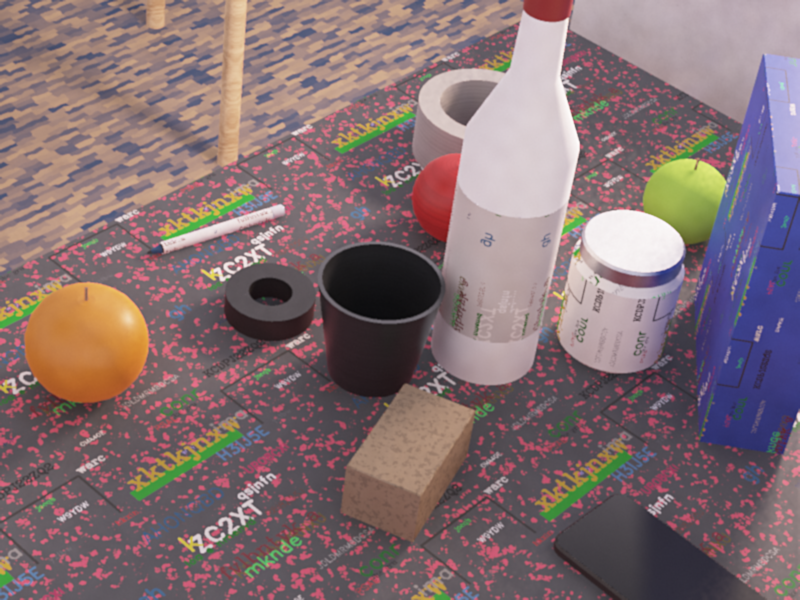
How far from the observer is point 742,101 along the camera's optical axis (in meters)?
1.603

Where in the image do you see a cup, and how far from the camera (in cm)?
[377,295], 121.6 cm

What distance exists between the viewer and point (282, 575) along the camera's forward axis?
3.476 feet

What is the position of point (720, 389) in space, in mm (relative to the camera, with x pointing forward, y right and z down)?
(1161, 218, 61)

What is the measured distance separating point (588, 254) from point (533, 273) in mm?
57

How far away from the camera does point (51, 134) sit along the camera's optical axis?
2.431m

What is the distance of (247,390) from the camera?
46.59 inches

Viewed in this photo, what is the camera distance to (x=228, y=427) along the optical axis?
115.4cm

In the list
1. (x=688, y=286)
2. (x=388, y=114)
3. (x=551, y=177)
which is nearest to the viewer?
(x=551, y=177)

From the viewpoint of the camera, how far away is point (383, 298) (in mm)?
1217

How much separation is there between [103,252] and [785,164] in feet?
1.675

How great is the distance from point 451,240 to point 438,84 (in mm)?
290

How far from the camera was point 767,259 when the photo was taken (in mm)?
1088

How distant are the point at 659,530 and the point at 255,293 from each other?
346mm

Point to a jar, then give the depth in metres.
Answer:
(621, 292), 1.187 metres

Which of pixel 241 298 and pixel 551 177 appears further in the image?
pixel 241 298

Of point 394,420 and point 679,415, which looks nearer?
point 394,420

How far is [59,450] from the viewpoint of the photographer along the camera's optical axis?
44.10 inches

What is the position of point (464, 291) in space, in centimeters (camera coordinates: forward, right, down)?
(117.1, 4.4, -0.6)
